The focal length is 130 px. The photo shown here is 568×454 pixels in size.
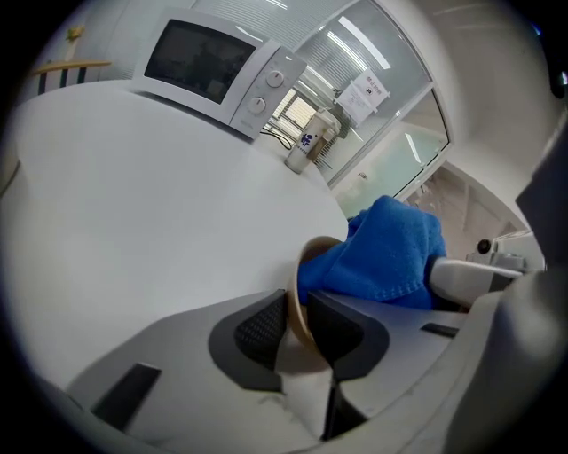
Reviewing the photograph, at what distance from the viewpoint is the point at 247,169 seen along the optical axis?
0.748ft

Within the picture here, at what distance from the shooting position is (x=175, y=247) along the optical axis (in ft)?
0.277

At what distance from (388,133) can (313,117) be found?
1.450 m

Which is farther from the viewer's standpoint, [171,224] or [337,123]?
[337,123]

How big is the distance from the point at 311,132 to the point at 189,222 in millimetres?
357

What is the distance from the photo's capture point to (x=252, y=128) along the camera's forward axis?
294 millimetres

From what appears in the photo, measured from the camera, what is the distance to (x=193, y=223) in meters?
0.108

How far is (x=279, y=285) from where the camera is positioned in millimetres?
124

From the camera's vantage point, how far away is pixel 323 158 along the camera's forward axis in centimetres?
123.3

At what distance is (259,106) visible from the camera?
0.254 meters

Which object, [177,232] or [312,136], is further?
[312,136]

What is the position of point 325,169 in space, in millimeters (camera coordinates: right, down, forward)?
(338, -559, 1322)

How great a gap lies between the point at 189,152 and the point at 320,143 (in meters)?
0.307

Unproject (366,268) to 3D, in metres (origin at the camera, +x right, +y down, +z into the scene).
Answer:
(0.047, 0.029, 0.078)

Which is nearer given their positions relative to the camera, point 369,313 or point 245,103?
point 369,313

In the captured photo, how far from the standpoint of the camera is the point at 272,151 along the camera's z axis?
407 mm

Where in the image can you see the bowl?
(295, 288)

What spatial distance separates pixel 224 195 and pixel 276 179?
0.148 m
